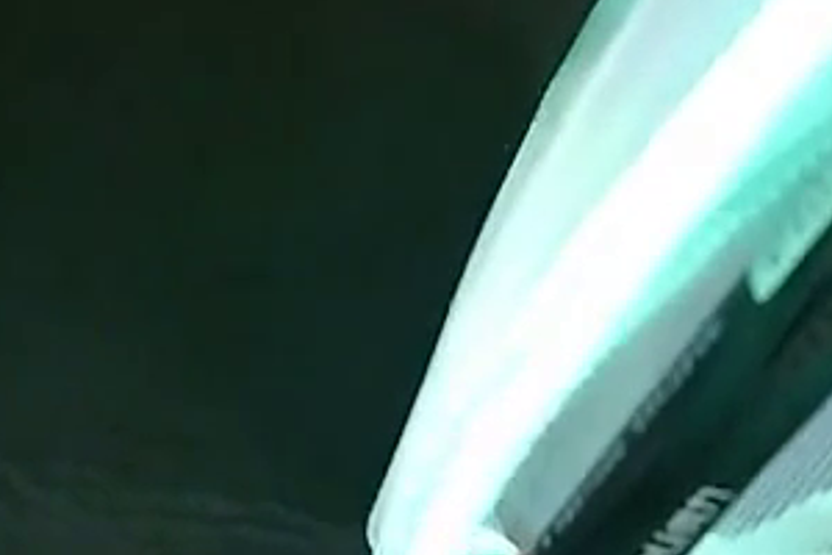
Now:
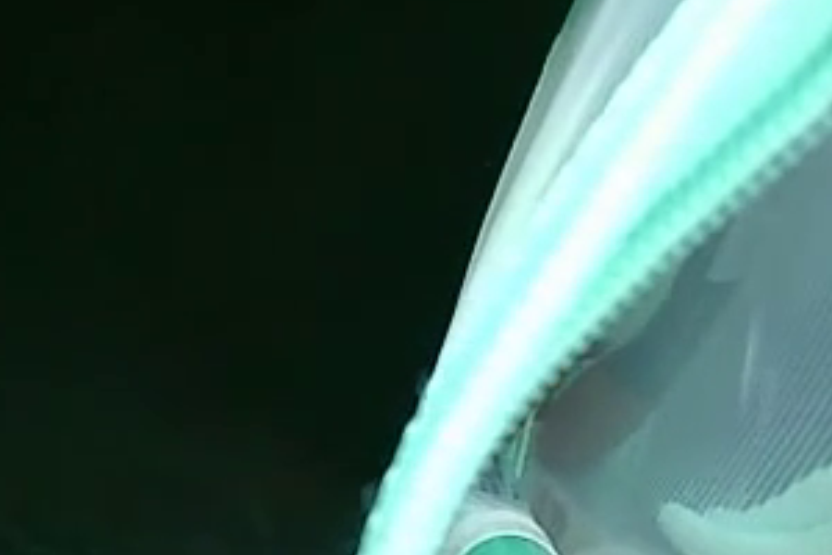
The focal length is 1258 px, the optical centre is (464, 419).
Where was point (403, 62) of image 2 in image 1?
[400, 172]
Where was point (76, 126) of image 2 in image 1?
[131, 209]
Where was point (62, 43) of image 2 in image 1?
[126, 144]
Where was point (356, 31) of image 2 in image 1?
[363, 147]
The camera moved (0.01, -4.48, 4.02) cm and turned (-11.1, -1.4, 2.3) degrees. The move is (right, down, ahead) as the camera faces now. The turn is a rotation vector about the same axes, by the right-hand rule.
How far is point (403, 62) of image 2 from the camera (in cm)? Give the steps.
In image 1: (400, 172)
Lens distortion: small
With the camera's turn undone = (400, 172) rotated by (11.1, 1.4, -2.3) degrees = (412, -92)
Parallax in y = -92 - 62 = -154 px
Pixels from centre = -92 - 419 = -511 px
Depth = (focal length * move down - pixels from centre * move ahead) / parallax = (1258 * (-4.48) - (-511) * 4.02) / (-154) = (-5635.84 - (-2054.22)) / (-154) = -3581.62 / (-154) = 23.3 cm
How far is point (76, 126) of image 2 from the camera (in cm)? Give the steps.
In image 1: (131, 209)
Lens distortion: small
With the camera's turn undone = (131, 209) rotated by (11.1, 1.4, -2.3) degrees = (134, -37)
Parallax in y = -37 - 126 = -163 px
Pixels from centre = -37 - 419 = -456 px
Depth = (focal length * move down - pixels from centre * move ahead) / parallax = (1258 * (-4.48) - (-456) * 4.02) / (-163) = (-5635.84 - (-1833.12)) / (-163) = -3802.72 / (-163) = 23.3 cm
